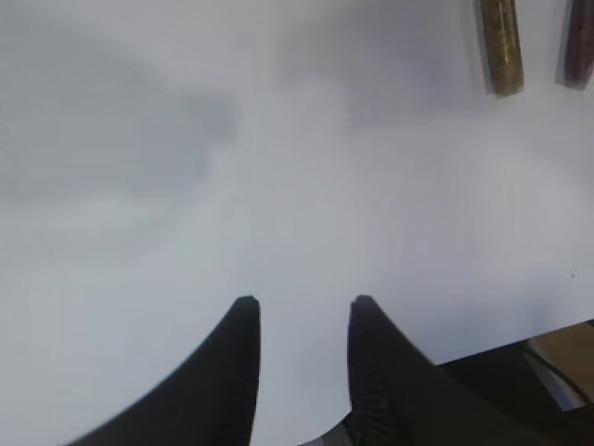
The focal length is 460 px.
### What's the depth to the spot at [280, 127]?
Around 9 inches.

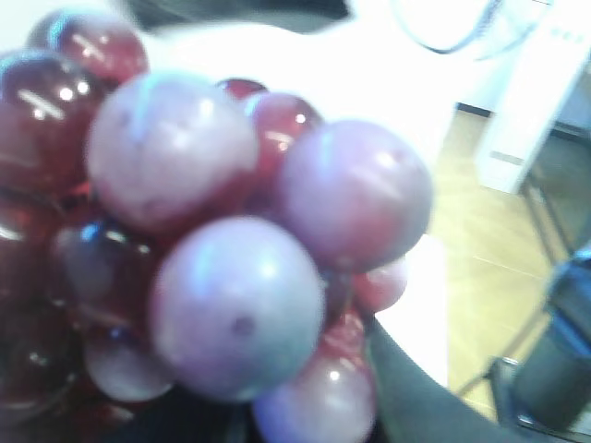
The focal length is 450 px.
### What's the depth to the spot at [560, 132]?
Around 124 inches.

